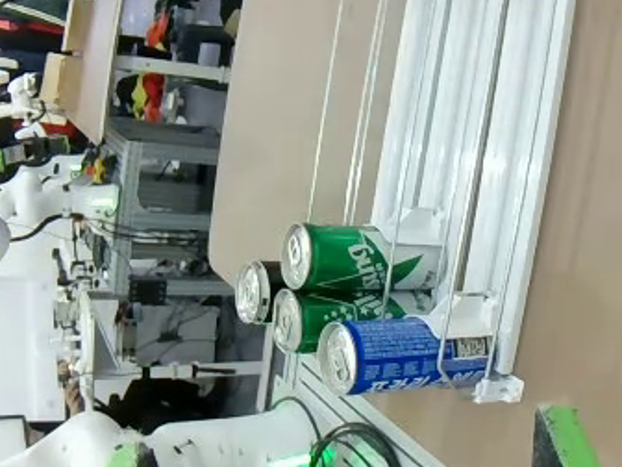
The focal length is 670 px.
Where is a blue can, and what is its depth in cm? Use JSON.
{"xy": [367, 356], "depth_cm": 45.0}
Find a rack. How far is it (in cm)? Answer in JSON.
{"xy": [471, 36], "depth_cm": 56.0}
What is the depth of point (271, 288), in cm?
56.4
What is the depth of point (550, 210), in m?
0.492
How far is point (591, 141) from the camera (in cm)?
46.1
